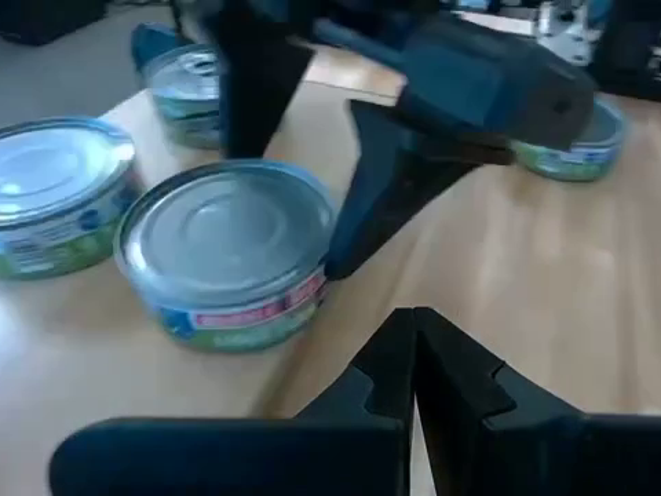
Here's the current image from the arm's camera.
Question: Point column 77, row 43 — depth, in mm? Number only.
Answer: 2858

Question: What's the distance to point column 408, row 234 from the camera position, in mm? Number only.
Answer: 288

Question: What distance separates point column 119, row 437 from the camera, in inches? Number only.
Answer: 1.4

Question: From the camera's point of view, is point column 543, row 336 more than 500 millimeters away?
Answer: No

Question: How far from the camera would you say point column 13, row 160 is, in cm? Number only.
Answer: 22.2

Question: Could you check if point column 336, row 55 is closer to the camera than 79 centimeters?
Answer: Yes

